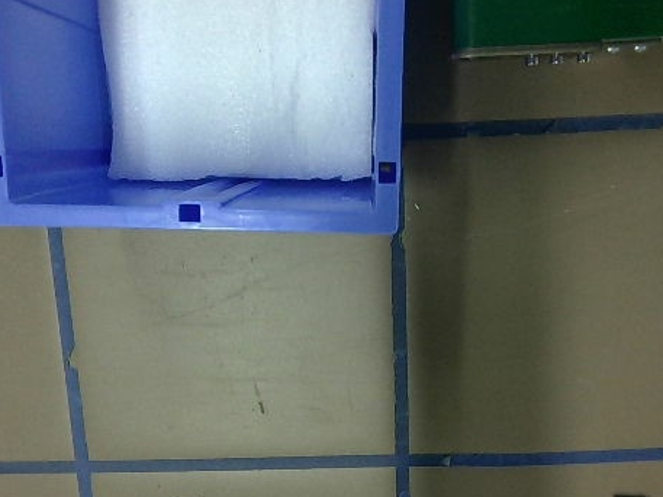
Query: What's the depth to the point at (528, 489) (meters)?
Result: Approx. 0.490 m.
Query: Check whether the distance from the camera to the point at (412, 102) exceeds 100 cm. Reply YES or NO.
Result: NO.
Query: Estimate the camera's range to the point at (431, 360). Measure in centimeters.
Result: Approx. 47.7 cm.
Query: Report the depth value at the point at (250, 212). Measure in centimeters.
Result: Approx. 32.2 cm.
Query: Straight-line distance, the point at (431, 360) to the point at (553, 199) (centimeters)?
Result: Approx. 14.0 cm.
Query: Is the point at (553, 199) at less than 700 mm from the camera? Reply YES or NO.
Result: YES.
